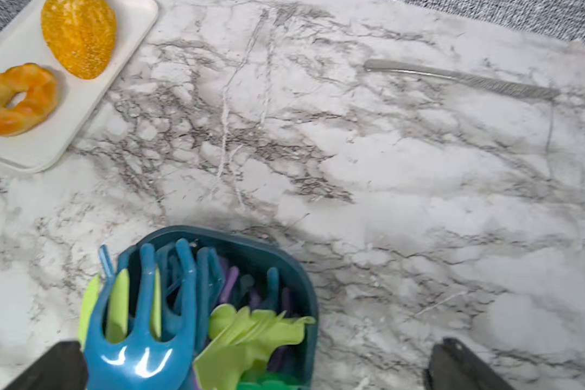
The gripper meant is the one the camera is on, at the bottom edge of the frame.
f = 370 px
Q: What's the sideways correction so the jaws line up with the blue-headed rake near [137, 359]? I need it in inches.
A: Measured sideways from the fingers, the position of the blue-headed rake near [137, 359] is 3.0 inches left.
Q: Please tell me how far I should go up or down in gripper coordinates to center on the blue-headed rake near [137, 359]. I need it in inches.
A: The TCP, moving up or down in the gripper frame to center on the blue-headed rake near [137, 359], needs to go 4.8 inches down.
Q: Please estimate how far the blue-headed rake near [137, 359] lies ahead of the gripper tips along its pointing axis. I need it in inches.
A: Moving straight along its axis, the tool tip reaches the level of the blue-headed rake near [137, 359] after 3.5 inches.
